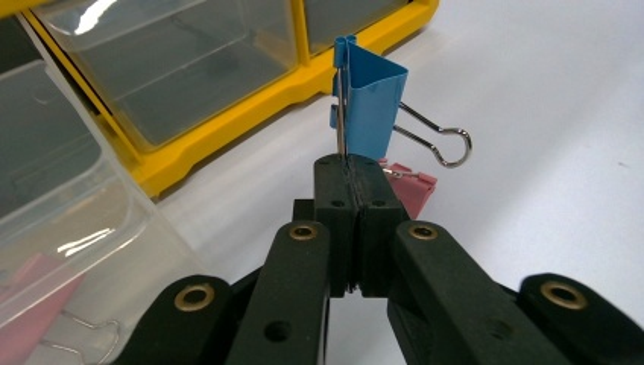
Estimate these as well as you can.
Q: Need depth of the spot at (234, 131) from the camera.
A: About 206 millimeters.
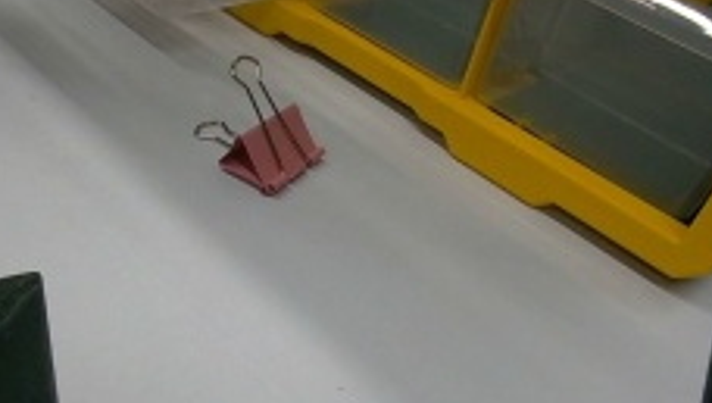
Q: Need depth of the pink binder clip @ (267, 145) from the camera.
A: About 284 millimeters.
